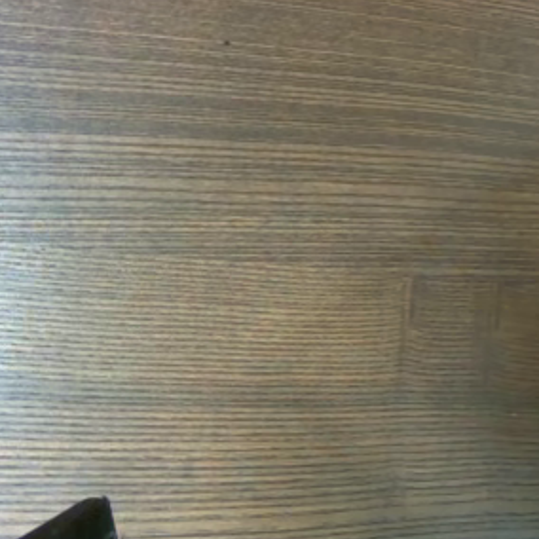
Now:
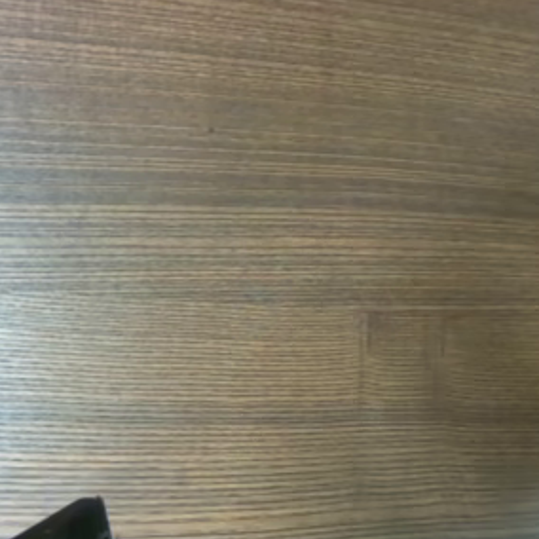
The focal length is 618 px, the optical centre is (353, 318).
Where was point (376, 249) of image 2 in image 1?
[424, 199]
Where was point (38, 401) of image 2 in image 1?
[14, 377]
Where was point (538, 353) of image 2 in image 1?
out of view
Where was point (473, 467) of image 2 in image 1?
[525, 459]
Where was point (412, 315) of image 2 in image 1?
[464, 281]
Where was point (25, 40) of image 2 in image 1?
out of view
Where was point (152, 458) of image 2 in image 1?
[153, 446]
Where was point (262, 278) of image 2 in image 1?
[287, 231]
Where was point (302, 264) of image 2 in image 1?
[335, 216]
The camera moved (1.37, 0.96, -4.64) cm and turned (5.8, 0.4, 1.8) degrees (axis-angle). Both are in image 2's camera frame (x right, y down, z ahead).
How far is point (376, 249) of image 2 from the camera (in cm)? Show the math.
In image 1: (424, 199)
Lens distortion: small
Without the rotation = (424, 199) rotated by (-5.8, -0.4, -1.8) degrees = (416, 261)
Shift in x = 416 - 376 = 40 px
Pixels from centre = 416 - 353 = 63 px
Depth = (focal length * move right - pixels from centre * move ahead) / shift = (618 * 1.37 - 63 * (-4.64)) / 40 = (846.66 - (-292.32)) / 40 = 1138.98 / 40 = 28.5 cm
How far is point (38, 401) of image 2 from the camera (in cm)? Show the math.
In image 1: (14, 377)
Lens distortion: small
Without the rotation = (14, 377) rotated by (-5.8, -0.4, -1.8) degrees = (6, 452)
Shift in y = 452 - 401 = 51 px
Pixels from centre = 452 - 318 = 134 px
Depth = (focal length * move down - pixels from centre * move ahead) / shift = (618 * 0.96 - 134 * (-4.64)) / 51 = (593.28 - (-621.76)) / 51 = 1215.04 / 51 = 23.8 cm
